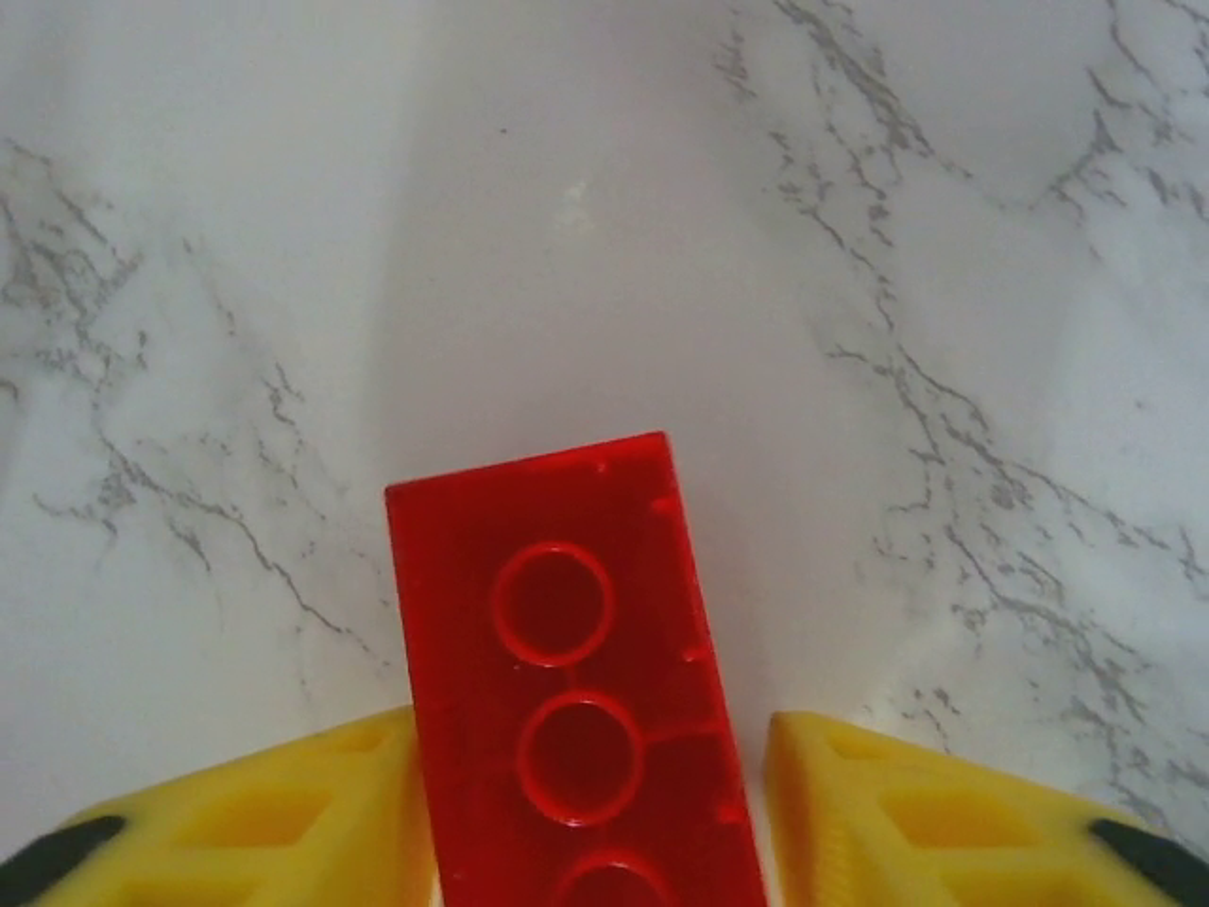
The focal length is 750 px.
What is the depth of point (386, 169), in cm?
11.4
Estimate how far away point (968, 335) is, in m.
0.10
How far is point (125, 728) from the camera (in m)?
0.10
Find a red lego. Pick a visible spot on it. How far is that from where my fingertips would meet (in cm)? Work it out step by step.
Where the fingertips would meet: at (609, 746), depth ≈ 9.3 cm
Red lego: at (580, 760), depth ≈ 7.4 cm
Forward = object depth − fingertip depth = 7.4 − 9.3 = -1.9 cm
Right of the fingertips ≈ -0.3 cm
Down from the fingertips ≈ -0.6 cm
Straight-line distance = √(forward² + right² + down²) = √((-1.9)² + (-0.3)² + (-0.6)²) = 2.0 cm
